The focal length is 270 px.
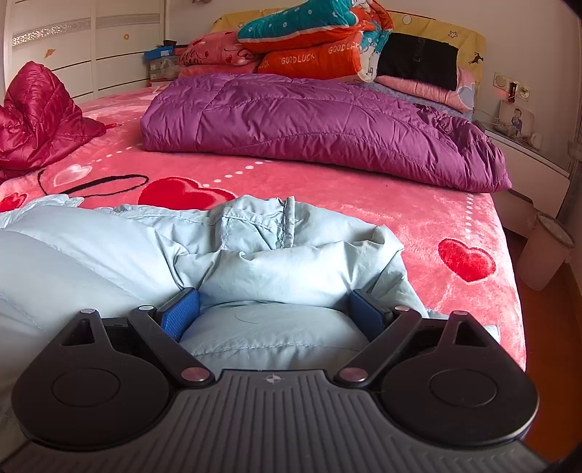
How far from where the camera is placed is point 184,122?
28.2 cm

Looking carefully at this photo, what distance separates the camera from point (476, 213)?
0.225 m

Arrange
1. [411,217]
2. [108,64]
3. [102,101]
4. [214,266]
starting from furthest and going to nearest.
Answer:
1. [108,64]
2. [102,101]
3. [411,217]
4. [214,266]

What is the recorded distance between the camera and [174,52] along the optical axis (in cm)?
191.8

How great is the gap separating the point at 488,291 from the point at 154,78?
2.624 m

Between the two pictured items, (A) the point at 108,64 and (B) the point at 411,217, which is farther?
(A) the point at 108,64

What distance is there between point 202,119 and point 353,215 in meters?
0.197

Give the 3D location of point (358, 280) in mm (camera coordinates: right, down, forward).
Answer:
(39, 24, 120)

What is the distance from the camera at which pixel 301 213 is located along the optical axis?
145 mm

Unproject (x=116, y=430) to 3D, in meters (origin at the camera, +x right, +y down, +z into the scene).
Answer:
(-0.031, 0.039, 0.034)

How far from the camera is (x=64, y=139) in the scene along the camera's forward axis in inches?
11.62

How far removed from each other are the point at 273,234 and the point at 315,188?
116mm

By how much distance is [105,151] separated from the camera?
1.014ft

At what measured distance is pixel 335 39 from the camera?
0.890 metres

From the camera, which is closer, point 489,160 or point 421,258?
point 421,258

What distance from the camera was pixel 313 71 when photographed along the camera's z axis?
1013mm

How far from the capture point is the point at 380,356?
0.200 ft

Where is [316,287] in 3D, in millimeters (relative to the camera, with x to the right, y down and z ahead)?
(18, 25, 114)

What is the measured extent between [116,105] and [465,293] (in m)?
0.845

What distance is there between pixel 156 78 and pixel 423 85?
2.113 m

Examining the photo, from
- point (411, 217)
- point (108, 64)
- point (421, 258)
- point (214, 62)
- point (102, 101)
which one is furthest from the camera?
point (108, 64)

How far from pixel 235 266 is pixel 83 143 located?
0.386 metres

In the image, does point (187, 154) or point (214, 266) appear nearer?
point (214, 266)
